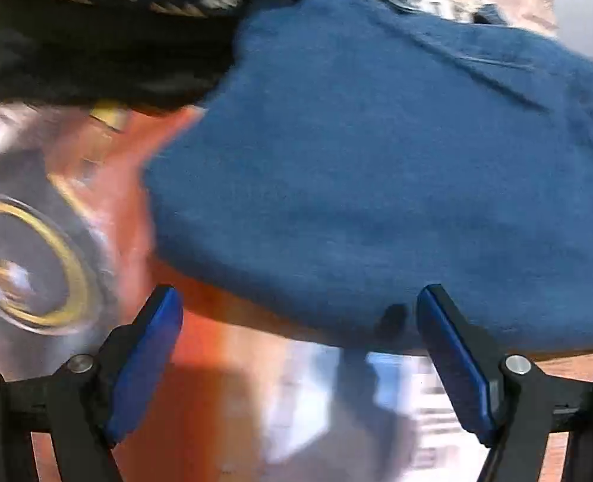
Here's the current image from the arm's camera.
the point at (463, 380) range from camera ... 8 centimeters
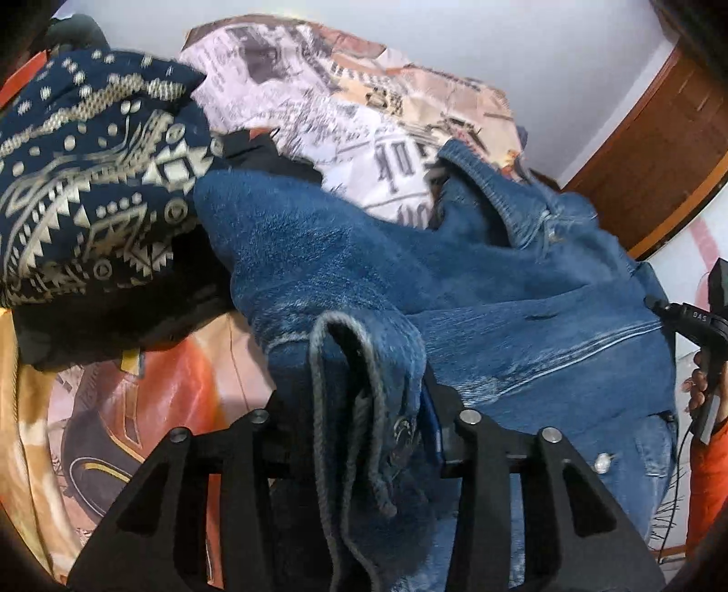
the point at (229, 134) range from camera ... 24 centimeters
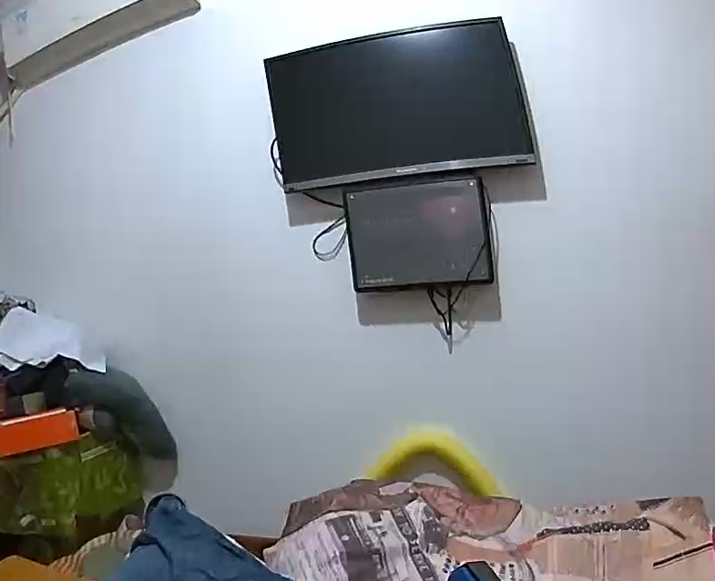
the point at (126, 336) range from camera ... 177 centimeters
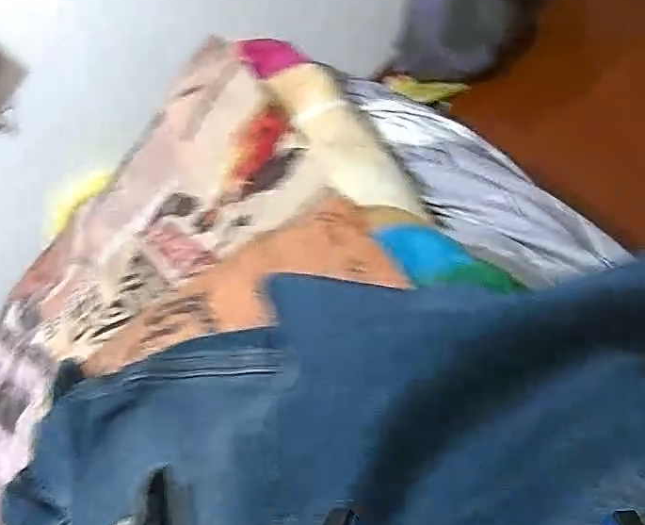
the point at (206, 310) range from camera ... 36 centimeters
